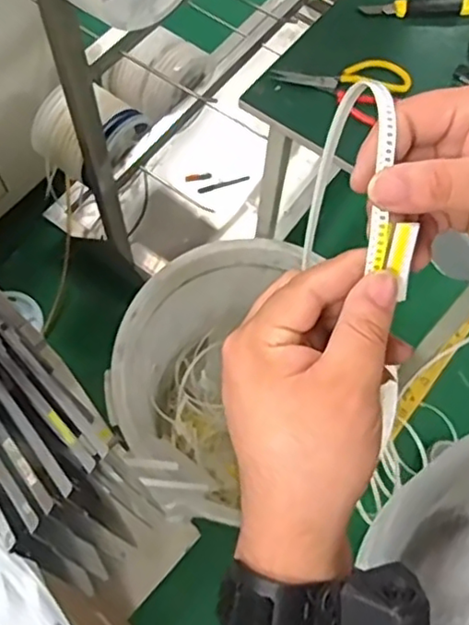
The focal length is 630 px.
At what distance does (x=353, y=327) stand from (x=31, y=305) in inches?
53.62

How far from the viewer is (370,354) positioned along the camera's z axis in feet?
0.943

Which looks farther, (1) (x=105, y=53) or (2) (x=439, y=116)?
(1) (x=105, y=53)

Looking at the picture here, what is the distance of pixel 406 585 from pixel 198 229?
4.278 feet

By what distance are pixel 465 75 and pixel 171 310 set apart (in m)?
0.689

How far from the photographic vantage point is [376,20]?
2.966 feet

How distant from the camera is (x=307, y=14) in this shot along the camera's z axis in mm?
1790

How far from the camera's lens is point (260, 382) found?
28.3 centimetres

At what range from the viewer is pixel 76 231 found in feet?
4.803

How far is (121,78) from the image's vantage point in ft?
3.873

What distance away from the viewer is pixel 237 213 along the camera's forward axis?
1481mm

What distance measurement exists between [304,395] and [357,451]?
31 millimetres

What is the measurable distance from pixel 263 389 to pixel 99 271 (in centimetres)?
137.4

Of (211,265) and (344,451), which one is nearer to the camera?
(344,451)

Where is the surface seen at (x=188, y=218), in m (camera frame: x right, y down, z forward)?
(-0.114, -0.236, 1.515)

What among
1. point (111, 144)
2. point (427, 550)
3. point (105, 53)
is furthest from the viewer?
point (111, 144)

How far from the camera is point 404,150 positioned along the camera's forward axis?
0.988 feet

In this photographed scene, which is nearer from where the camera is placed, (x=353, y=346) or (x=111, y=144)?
(x=353, y=346)

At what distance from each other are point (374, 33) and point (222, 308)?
62.3 centimetres

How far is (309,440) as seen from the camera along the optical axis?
27.7 cm

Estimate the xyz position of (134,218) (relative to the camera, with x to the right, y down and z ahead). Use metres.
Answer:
(-0.245, -0.234, 1.503)

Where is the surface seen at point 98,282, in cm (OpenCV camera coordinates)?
(-34.8, -8.6, 159.7)

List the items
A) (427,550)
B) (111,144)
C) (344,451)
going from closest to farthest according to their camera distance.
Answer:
(344,451) → (427,550) → (111,144)
